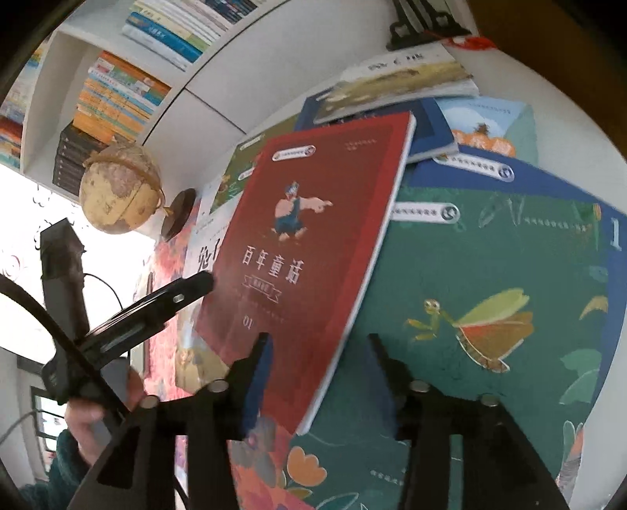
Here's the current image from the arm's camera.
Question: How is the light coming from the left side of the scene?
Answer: Very bright and overexposed

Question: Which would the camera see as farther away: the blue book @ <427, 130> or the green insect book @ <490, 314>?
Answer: the blue book

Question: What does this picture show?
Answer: A wrist or hand-held camera view shows dark gripper jaws in front of a pile of children's books on a white surface, with a globe, bookshelves and a second black device held by a hand nearby.

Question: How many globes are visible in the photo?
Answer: There is one globe.

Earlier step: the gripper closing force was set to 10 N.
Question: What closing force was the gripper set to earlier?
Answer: The gripper closing force was set to 10 N.

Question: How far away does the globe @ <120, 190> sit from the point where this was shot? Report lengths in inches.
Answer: about 11in

